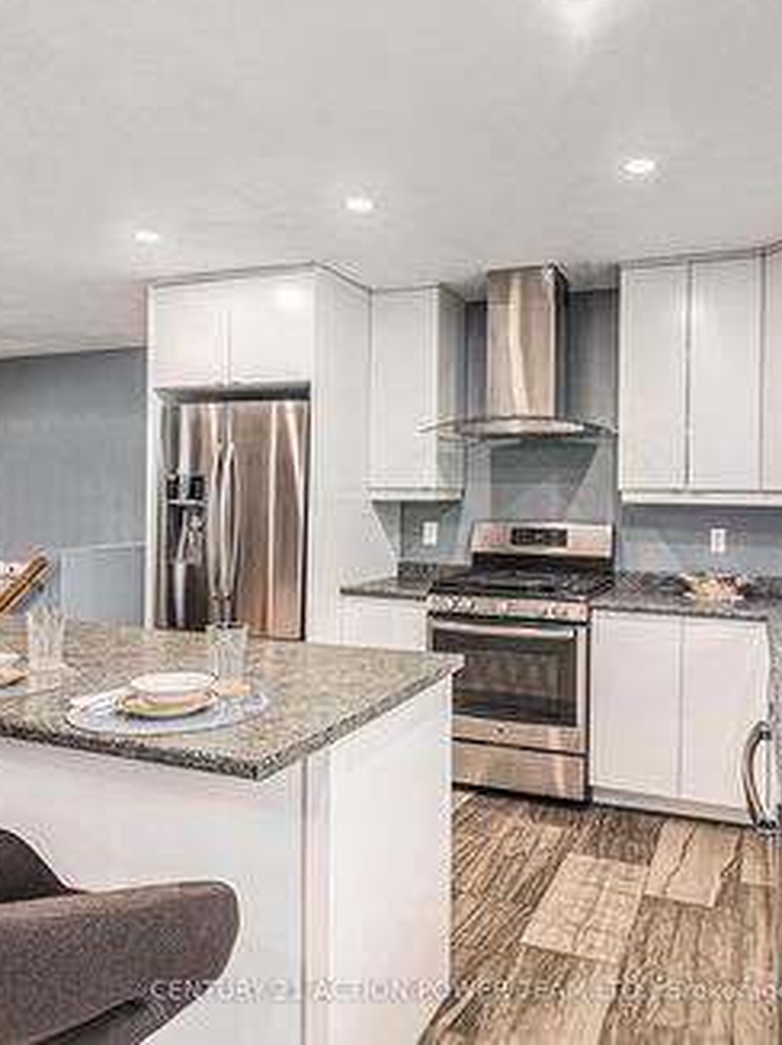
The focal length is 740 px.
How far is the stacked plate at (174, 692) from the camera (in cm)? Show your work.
Edges: (120, 697), (217, 693)
True span: about 18.9 cm
Apparent span = sqrt((217 - 120)^2 + (697 - 693)^2) = 97 px
Distance = focal length * true span / apparent span = 740 * 18.9 / 97 = 144.2 cm
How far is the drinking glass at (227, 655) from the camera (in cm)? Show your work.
Edges: (227, 622), (227, 697)
True span: about 16.4 cm
Apparent span = 697 - 622 = 75 px
Distance = focal length * true span / apparent span = 740 * 16.4 / 75 = 161.8 cm
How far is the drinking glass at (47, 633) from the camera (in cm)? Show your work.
Edges: (43, 603), (47, 671)
True span: about 16.4 cm
Apparent span = sqrt((47 - 43)^2 + (671 - 603)^2) = 68 px
Distance = focal length * true span / apparent span = 740 * 16.4 / 68 = 178.5 cm
